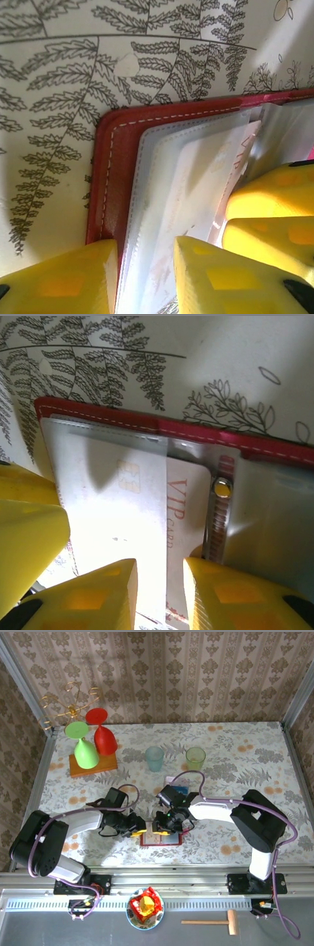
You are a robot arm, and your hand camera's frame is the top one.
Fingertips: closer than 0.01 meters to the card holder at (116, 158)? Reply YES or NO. NO
